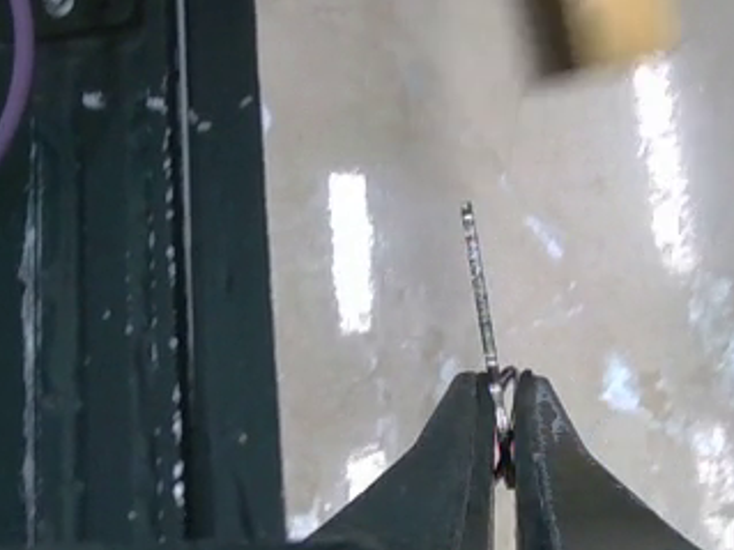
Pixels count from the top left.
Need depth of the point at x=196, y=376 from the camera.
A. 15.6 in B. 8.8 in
A.
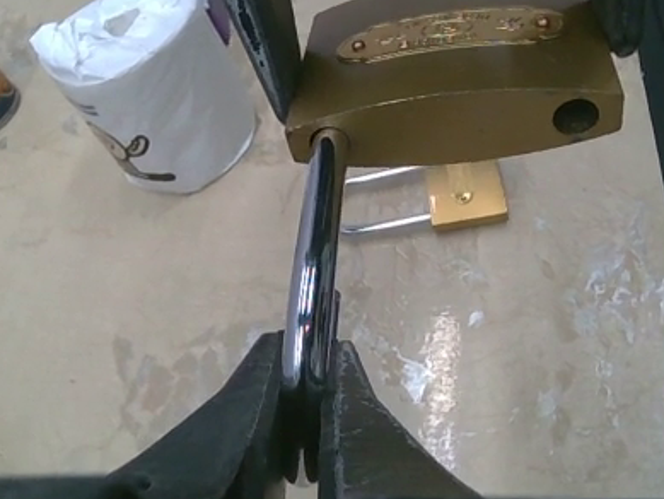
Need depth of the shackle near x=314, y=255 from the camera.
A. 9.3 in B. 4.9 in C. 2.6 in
B.
